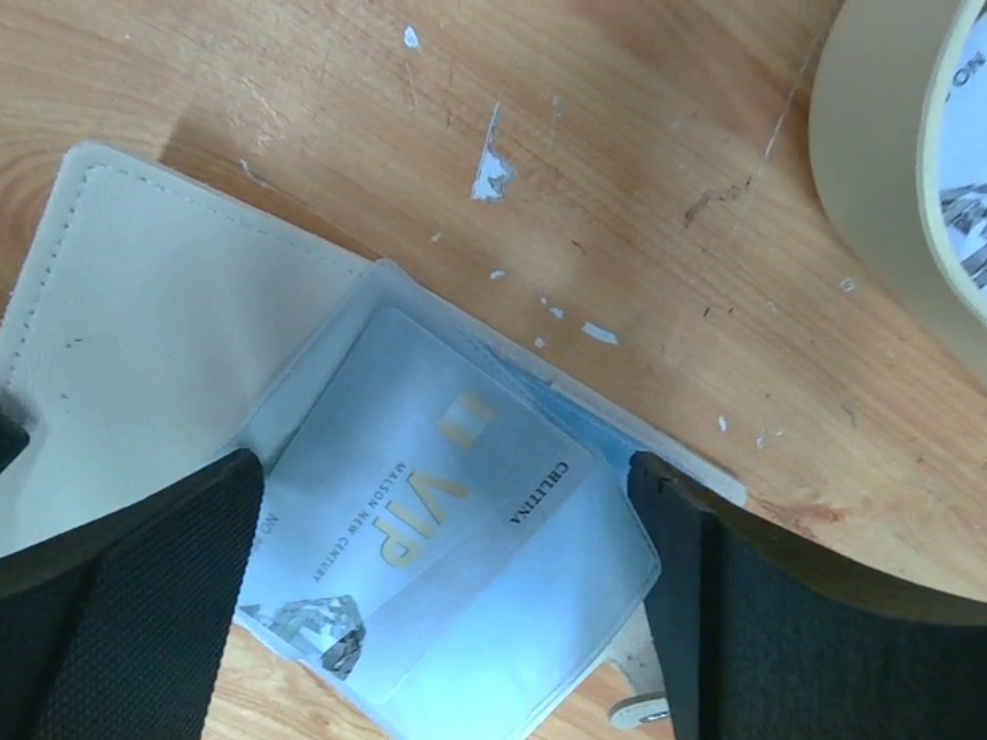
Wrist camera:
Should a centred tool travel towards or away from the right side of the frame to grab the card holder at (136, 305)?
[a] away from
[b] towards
[a] away from
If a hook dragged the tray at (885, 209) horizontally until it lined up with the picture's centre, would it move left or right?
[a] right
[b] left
[b] left
